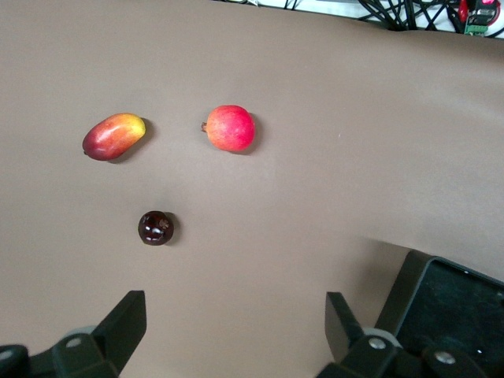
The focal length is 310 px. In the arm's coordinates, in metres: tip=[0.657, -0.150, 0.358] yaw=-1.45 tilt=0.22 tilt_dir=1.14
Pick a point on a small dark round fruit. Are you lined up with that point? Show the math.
Small dark round fruit: at (156, 227)
Spot straight below the gripper: (288, 233)
Offset right in the picture ~ -0.218 m
Offset up in the picture ~ 0.013 m
Picture right, in the arm's axes = (cos(yaw), sin(yaw)) = (cos(-1.45), sin(-1.45)) = (0.121, -0.993)
Picture up, in the arm's axes = (-sin(yaw), cos(yaw)) = (0.993, 0.121)
Move = offset right * picture right + offset up * picture up = -0.218 * (0.121, -0.993) + 0.013 * (0.993, 0.121) = (-0.013, 0.218) m
Goal = tip + move = (0.657, -0.150) + (-0.013, 0.218) = (0.644, 0.068) m
Length of the move = sqrt((-0.013)**2 + 0.218**2) = 0.218 m
Lined up (within 0.02 m)? 0.218 >= 0.02, so no
